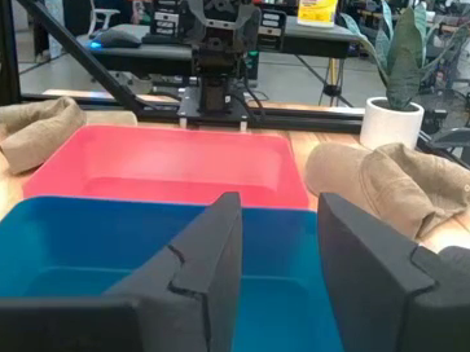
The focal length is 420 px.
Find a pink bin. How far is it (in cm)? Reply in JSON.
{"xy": [118, 162], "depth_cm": 54.9}
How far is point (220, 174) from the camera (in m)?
0.558
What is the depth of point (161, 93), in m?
0.894
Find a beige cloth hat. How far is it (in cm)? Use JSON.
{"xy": [403, 183], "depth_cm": 47.0}
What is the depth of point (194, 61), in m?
0.721
